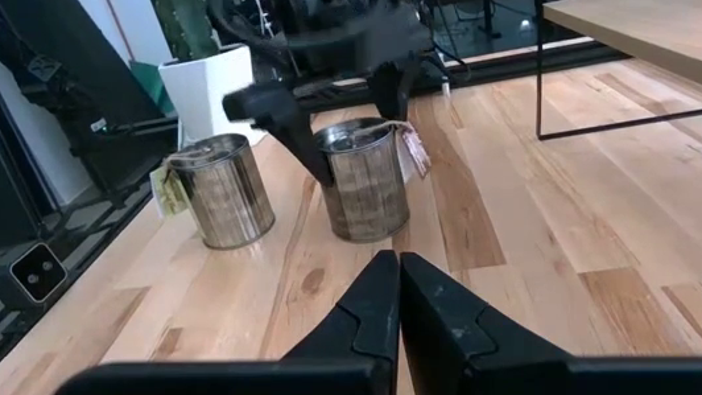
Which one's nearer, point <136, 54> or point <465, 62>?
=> Point <465, 62>.
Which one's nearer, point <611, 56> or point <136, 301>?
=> Point <136, 301>.
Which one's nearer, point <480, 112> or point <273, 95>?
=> Point <273, 95>.
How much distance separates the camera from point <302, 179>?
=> 53.1 centimetres.
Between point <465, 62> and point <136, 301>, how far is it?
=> 63.3 centimetres.
